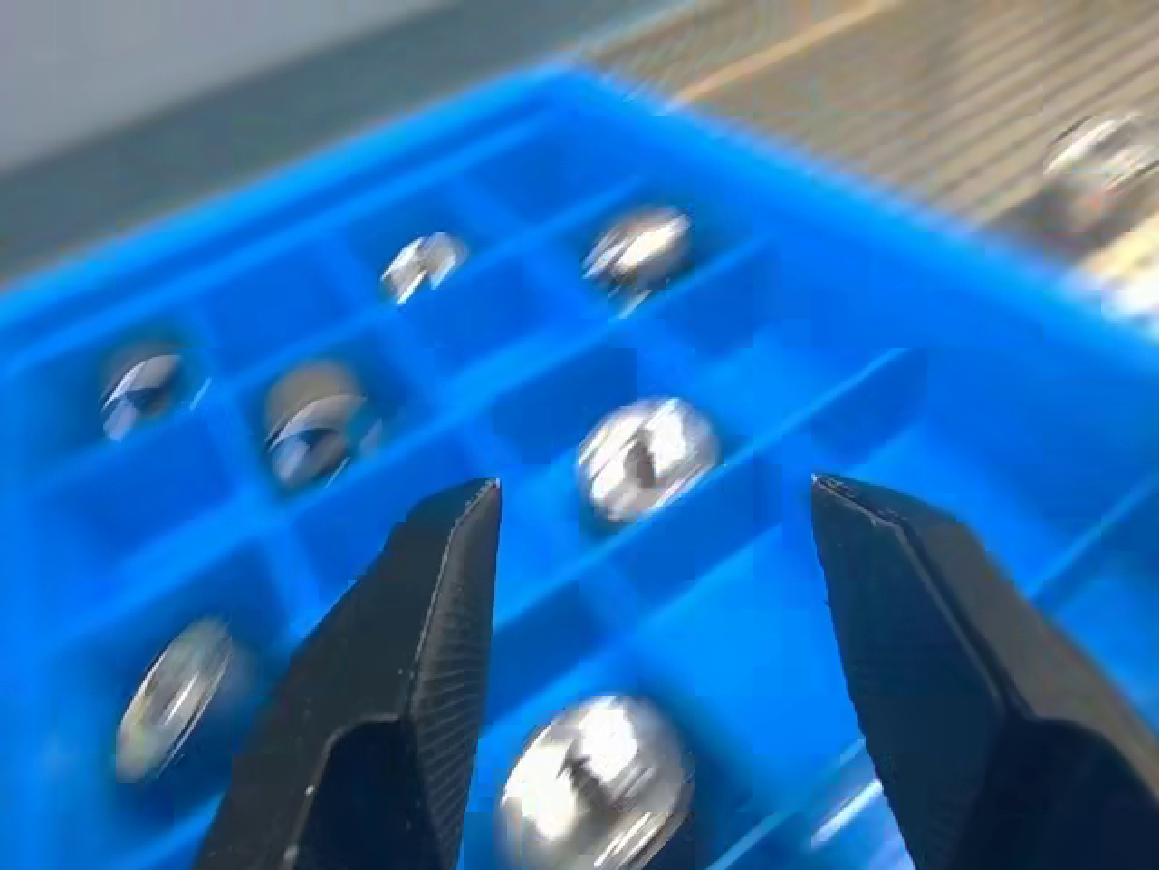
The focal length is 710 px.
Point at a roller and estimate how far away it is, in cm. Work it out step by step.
Location: (600, 776)
Edge pixels: (506, 782), (692, 782)
Size in pixels = 692 - 506 = 186 px
True size ~ 3.3 cm
Depth = focal length * true size / size in pixels = 710 * 3.3 / 186 = 12.6 cm
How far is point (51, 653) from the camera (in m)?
0.14
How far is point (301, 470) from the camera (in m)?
0.20
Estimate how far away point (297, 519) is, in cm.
17.0
